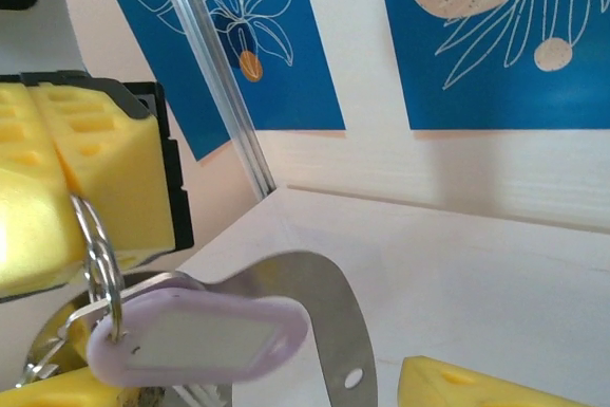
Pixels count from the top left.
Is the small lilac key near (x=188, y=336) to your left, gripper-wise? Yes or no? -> Yes
